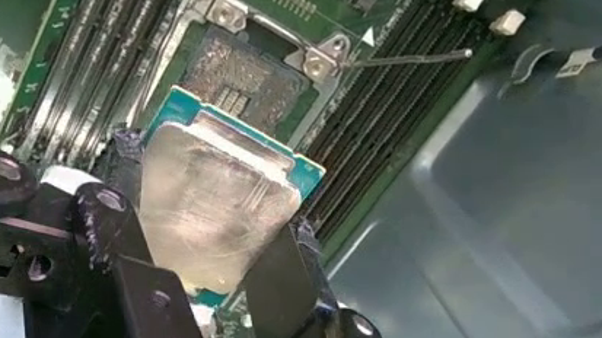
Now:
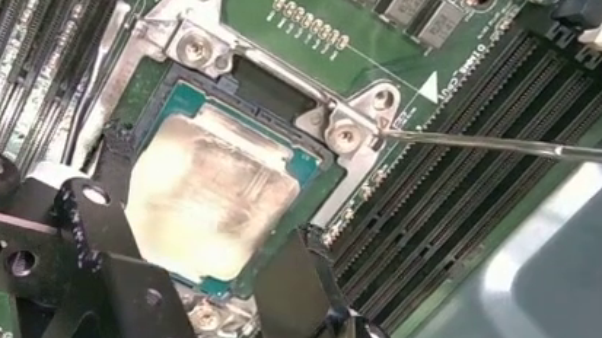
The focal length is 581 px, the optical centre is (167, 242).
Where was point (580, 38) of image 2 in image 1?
[453, 2]
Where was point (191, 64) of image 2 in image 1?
[221, 24]
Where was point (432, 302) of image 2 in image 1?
[381, 184]
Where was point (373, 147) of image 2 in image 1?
[335, 75]
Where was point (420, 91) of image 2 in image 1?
[363, 38]
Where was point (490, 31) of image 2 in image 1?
[403, 0]
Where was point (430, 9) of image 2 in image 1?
out of view
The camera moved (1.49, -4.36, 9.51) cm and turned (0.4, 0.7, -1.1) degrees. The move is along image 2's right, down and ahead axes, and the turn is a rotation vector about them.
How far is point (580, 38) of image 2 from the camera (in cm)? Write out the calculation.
In image 1: (453, 2)
Lens distortion: too large to triangulate
Depth by eye ≈ 13.6 cm
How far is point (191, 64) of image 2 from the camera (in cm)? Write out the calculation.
In image 1: (221, 24)
Lens distortion: small
Corrected for the turn = (221, 24) rotated by (-0.4, -0.7, 1.1) degrees = (218, 30)
Shift in y = 30 − 64 = -34 px
Pixels from centre = 30 − 242 = -212 px
Depth = (focal length × move down − pixels from centre × move ahead) / shift = (581 × (-4.36) − (-212) × 9.51) / (-34) = (-2533.16 − (-2016.12)) / (-34) = -517.04 / (-34) = 15.2 cm
